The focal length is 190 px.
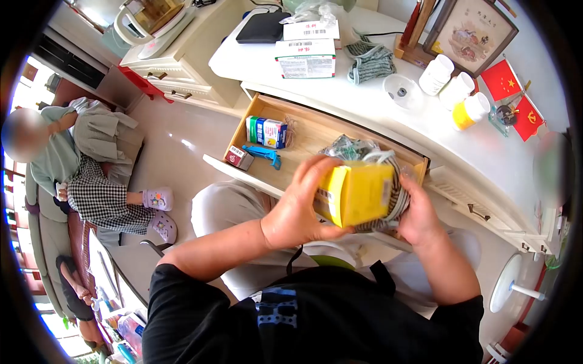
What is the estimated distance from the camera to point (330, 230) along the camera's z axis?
21.6cm

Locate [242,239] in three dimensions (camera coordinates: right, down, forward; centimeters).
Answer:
(-6.1, 8.4, 22.5)

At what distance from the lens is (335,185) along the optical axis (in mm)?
214

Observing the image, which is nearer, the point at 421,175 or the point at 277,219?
the point at 277,219

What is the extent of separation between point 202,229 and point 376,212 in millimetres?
291

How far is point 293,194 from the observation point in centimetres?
22.7

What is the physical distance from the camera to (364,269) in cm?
41.0

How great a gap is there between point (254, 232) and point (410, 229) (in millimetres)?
226

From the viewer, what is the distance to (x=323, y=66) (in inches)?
10.50

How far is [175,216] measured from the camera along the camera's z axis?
81.8 cm

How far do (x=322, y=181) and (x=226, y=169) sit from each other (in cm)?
29.2

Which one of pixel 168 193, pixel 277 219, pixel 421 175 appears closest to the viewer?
pixel 277 219

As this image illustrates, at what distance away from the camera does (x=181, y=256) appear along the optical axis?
21.8 cm

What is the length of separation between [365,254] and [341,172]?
1.701 ft

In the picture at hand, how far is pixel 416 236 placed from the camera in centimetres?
22.1

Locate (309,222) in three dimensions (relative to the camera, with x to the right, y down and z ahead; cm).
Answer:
(2.3, 5.8, 21.9)

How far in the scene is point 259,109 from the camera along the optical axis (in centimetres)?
57.5

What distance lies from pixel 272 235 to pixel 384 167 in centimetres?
17.5

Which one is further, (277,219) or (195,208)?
(195,208)

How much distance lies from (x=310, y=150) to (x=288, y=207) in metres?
0.351

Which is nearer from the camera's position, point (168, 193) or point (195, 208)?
point (195, 208)

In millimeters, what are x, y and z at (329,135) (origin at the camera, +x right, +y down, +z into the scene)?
(114, -115, 527)

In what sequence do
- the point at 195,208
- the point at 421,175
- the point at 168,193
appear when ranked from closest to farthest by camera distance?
the point at 195,208
the point at 421,175
the point at 168,193
